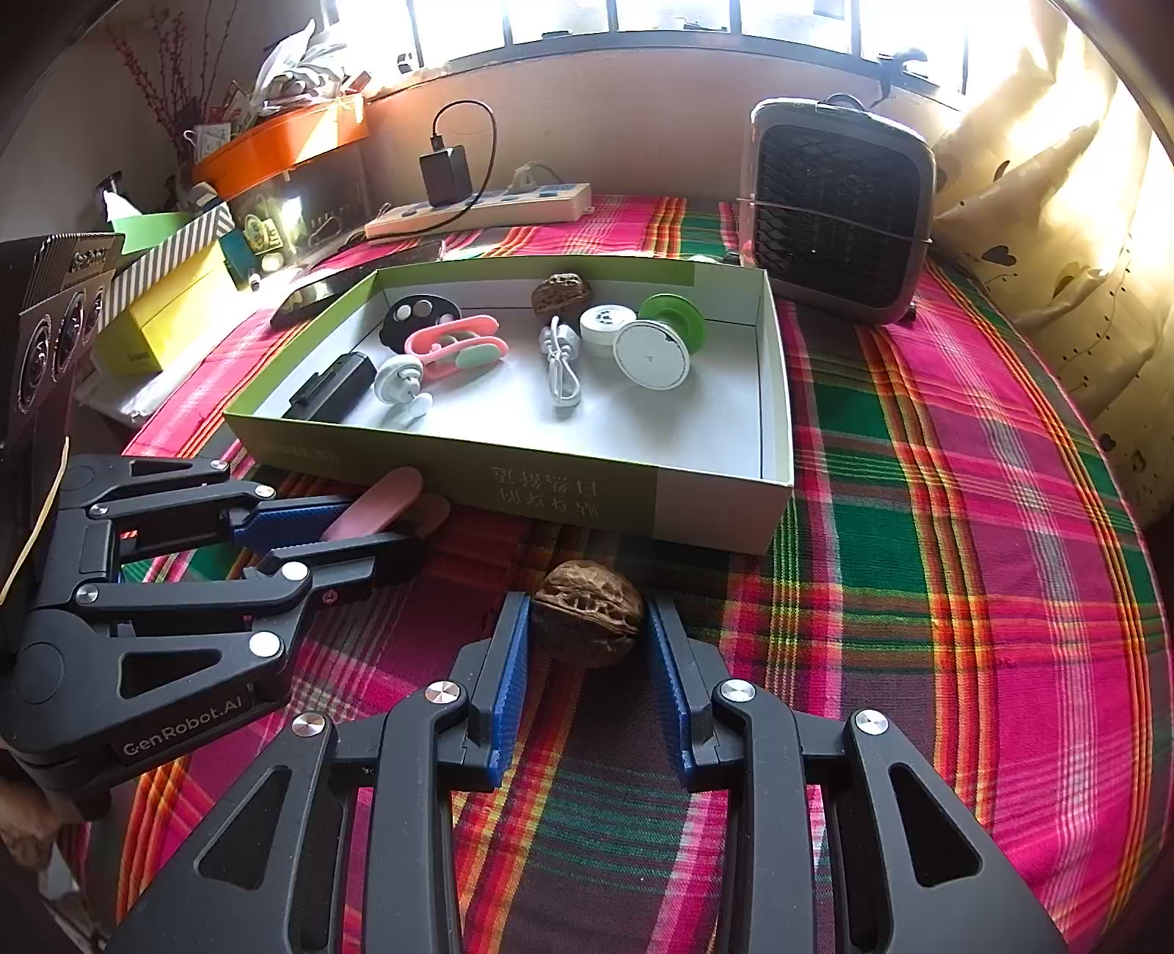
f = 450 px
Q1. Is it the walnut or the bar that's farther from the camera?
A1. The bar

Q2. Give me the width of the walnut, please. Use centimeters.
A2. 2.9 cm

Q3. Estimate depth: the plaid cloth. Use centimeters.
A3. 14.0 cm

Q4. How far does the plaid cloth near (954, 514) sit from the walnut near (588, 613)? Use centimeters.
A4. 15.6 cm

